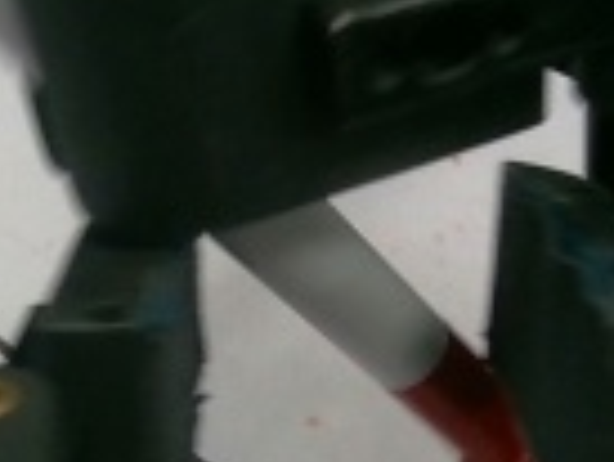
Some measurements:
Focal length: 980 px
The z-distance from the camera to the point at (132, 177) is 2.8 inches.
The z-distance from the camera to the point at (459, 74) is 2.9 inches.
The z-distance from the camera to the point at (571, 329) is 3.5 inches.
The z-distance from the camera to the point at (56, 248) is 10.5 inches.
